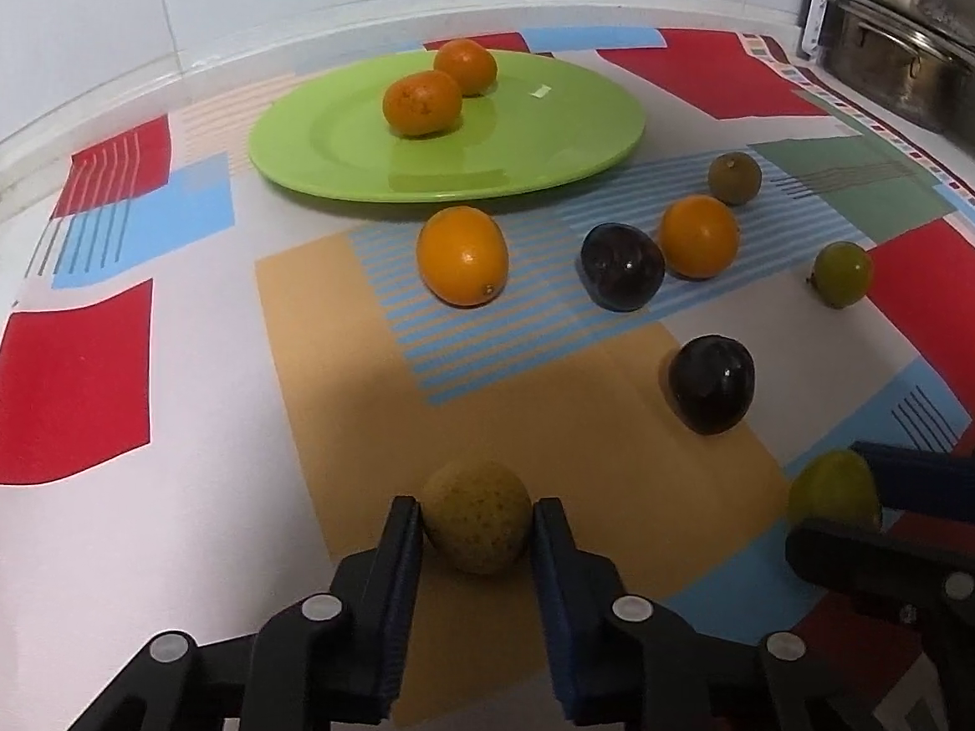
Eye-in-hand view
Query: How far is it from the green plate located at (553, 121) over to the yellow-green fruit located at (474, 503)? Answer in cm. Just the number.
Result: 23.7
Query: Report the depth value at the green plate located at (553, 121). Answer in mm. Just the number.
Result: 263
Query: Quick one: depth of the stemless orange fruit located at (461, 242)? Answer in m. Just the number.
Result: 0.161
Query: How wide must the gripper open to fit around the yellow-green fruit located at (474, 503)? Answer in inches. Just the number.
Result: 0.9
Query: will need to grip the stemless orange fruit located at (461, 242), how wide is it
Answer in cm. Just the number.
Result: 3.0
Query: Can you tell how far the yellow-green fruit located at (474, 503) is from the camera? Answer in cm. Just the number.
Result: 10.7
